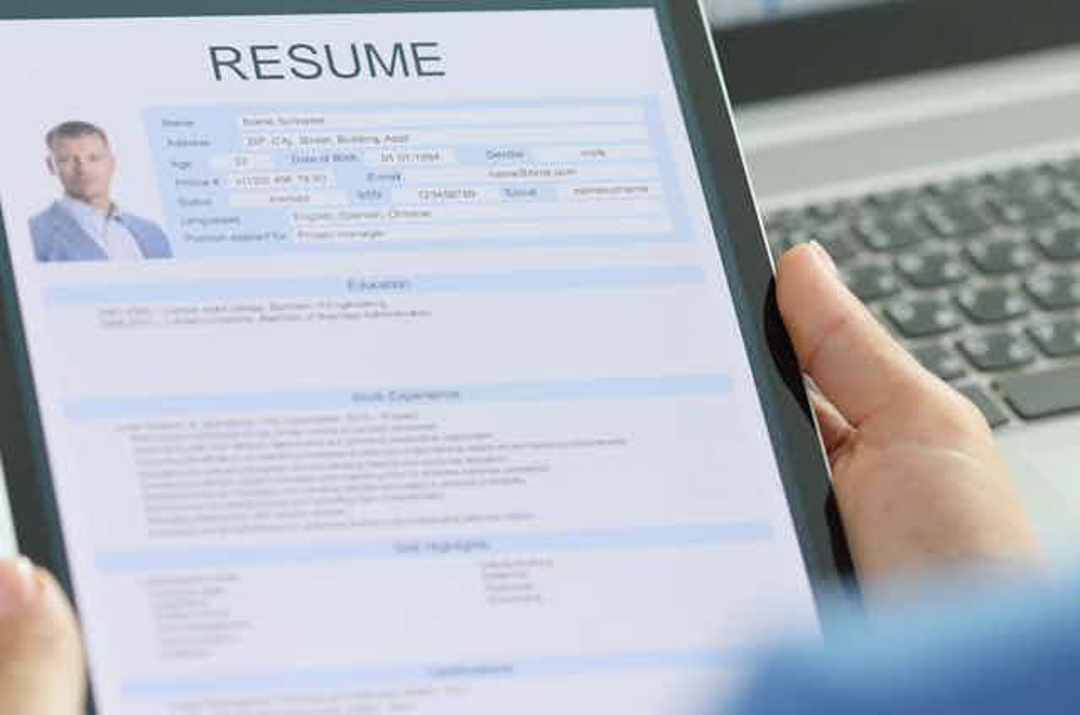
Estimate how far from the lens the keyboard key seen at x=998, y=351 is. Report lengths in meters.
Roughly 0.503 meters.
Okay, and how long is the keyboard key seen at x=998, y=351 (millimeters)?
Roughly 15 millimeters.
